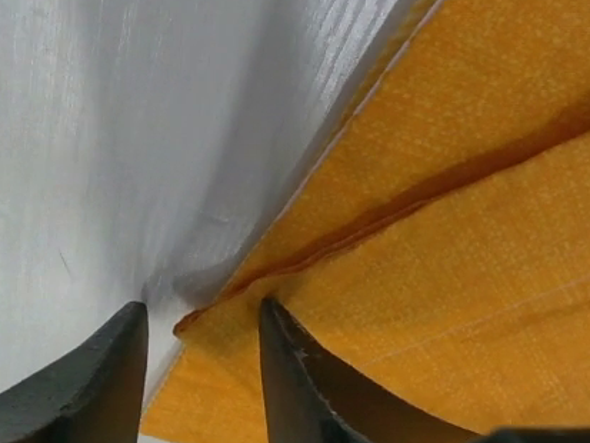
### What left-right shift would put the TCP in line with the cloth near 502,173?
6.6 centimetres to the right to line up with the cloth near 502,173.

